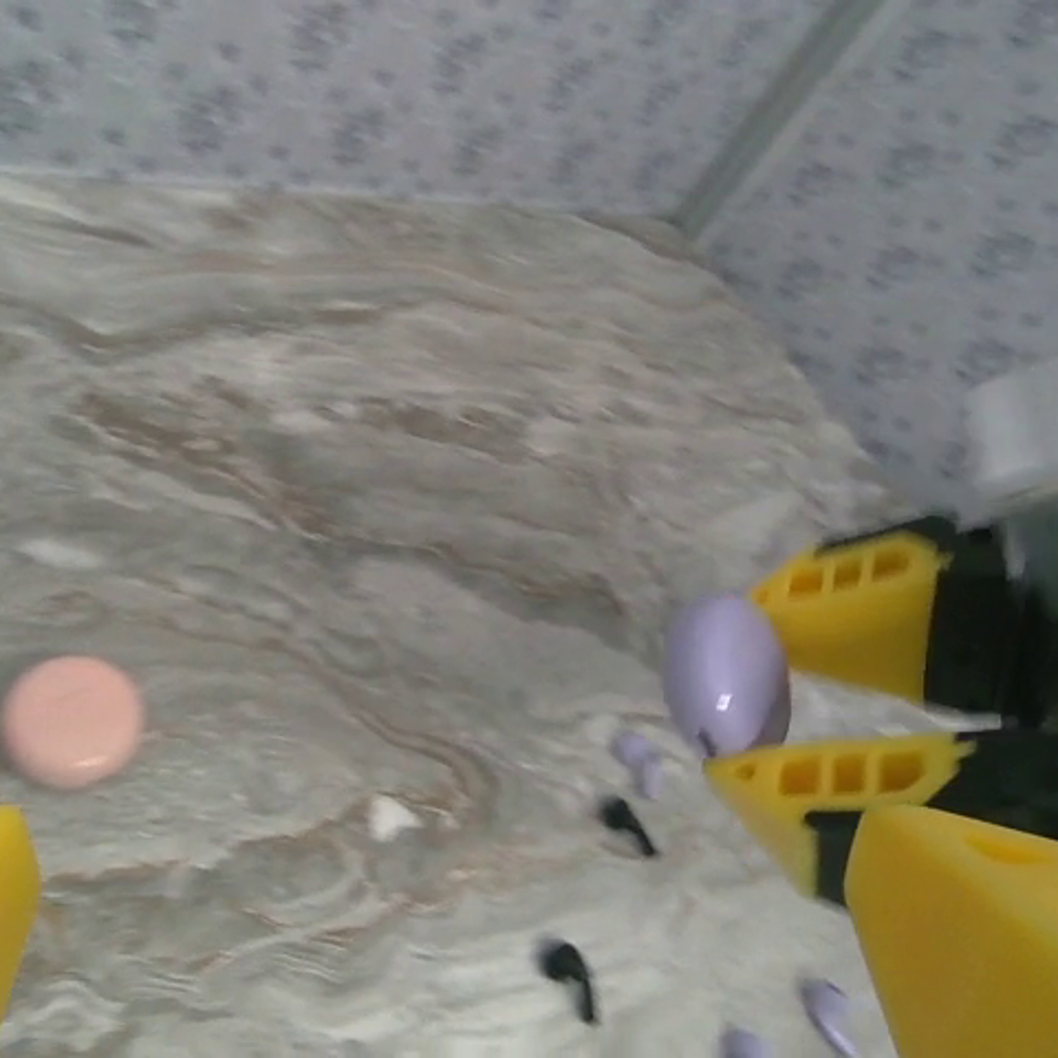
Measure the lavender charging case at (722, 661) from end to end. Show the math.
Real size ≈ 4.4 cm
Edge pixels: (709, 597), (740, 751)
Size in pixels = √((740 - 709)² + (751 - 597)²) = 157 px
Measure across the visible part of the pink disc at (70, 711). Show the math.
Real size ≈ 4.8 cm
Edge pixels: (70, 655), (70, 787)
Size in pixels = 787 - 655 = 132 px
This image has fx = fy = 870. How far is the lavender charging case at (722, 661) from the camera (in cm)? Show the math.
Depth = focal length × real size / size in pixels = 870 × 4.4 / 157 = 24.4 cm
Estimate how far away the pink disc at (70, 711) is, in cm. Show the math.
Depth = focal length × real size / size in pixels = 870 × 4.8 / 132 = 31.6 cm
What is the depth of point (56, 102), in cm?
49.5
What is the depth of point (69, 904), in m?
0.294
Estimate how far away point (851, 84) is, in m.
0.774
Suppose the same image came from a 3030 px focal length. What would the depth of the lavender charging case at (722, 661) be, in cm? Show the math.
Depth = focal length × real size / size in pixels = 3030 × 4.4 / 157 = 84.9 cm
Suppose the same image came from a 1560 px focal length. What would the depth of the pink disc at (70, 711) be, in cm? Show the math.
Depth = focal length × real size / size in pixels = 1560 × 4.8 / 132 = 56.7 cm
